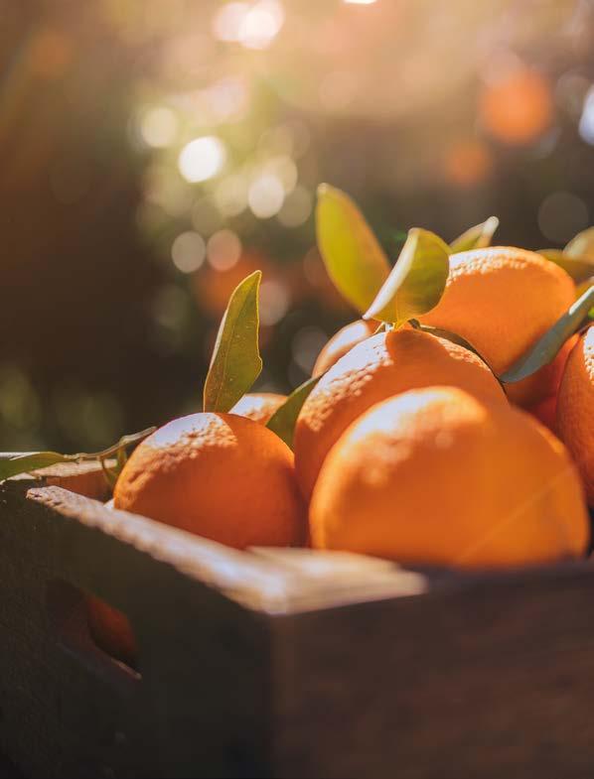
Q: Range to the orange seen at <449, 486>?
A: 37.8 cm.
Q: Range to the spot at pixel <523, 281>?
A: 50.9 cm.
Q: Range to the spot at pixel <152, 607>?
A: 38.8 cm.
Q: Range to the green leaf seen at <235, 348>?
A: 49.2 cm.
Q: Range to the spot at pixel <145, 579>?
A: 39.0 cm.
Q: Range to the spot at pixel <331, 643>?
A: 34.9 cm.
